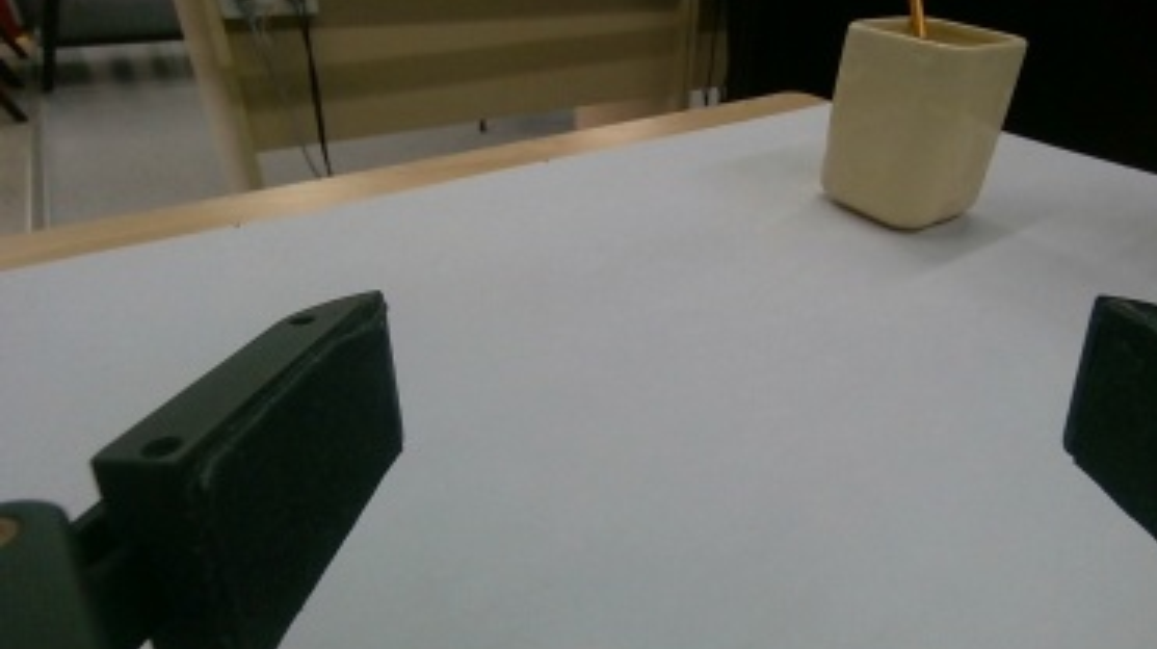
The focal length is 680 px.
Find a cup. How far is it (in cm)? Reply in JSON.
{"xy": [921, 120], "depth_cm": 37.9}
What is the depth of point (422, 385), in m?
0.27
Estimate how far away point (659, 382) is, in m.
0.28
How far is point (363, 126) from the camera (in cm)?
152.1
